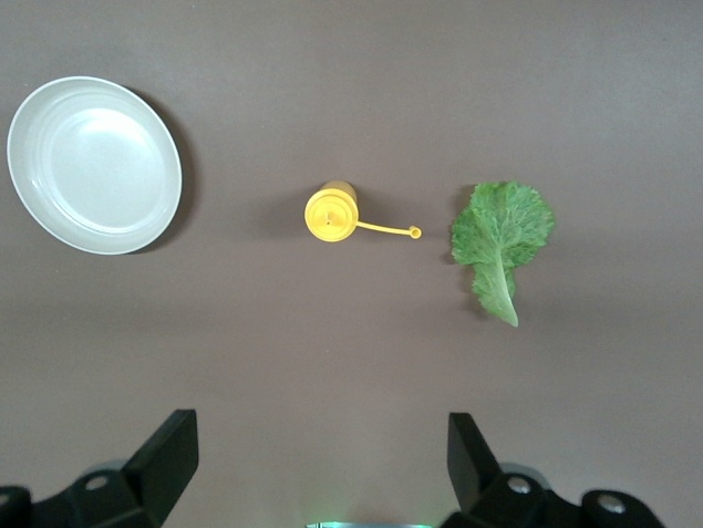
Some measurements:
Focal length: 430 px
The bottle at (331, 210) appears at a camera distance of 37 cm.
The camera sees the leaf at (503, 233) at a depth of 50 cm.
From the lens, the surface at (617, 166) is about 50 cm away.
The surface at (353, 206) sits 38 cm from the camera.
The camera's distance to the surface at (330, 236) comes out to 38 cm.
Seen from the camera, the surface at (250, 59) lies at a depth of 48 cm.
Of the two, the surface at (406, 68) and the surface at (152, 448), the farther is the surface at (406, 68).
